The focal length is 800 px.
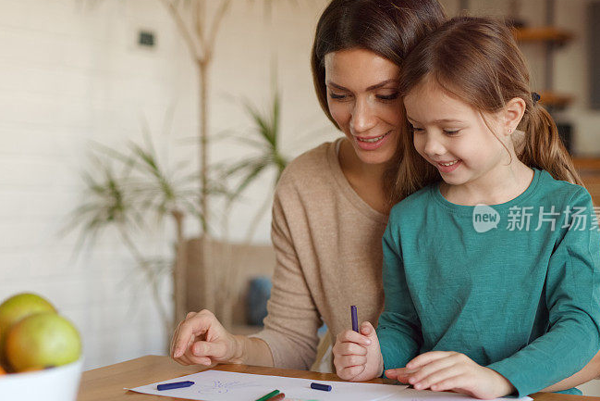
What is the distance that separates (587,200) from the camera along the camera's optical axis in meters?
1.29

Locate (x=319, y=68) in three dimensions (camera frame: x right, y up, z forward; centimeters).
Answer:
(4, 27, 163)

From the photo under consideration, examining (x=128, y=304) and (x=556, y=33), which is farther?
(x=556, y=33)

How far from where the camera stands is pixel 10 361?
80 centimetres

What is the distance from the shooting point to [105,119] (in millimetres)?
3454

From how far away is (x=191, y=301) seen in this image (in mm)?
3486

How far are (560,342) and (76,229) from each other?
257 cm

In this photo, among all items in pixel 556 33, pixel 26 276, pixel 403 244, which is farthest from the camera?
pixel 556 33

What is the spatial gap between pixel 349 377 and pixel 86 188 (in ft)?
7.94

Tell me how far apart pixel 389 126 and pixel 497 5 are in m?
3.93

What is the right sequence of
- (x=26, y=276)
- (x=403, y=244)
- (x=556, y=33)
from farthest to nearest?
(x=556, y=33) > (x=26, y=276) > (x=403, y=244)

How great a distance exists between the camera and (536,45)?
16.6ft

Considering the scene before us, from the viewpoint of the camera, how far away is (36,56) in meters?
3.14

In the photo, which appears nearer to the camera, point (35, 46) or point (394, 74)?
point (394, 74)

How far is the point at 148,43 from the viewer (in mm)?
3658

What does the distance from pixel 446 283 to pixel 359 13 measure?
0.52 meters

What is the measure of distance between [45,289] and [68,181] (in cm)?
45

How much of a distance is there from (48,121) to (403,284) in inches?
85.6

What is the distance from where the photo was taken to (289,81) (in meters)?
4.61

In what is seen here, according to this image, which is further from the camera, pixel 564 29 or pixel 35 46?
pixel 564 29

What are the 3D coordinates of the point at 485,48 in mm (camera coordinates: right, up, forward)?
(313, 256, 1351)

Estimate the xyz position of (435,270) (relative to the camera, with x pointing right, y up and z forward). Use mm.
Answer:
(235, -122, 1380)

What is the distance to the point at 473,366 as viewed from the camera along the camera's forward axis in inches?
41.4
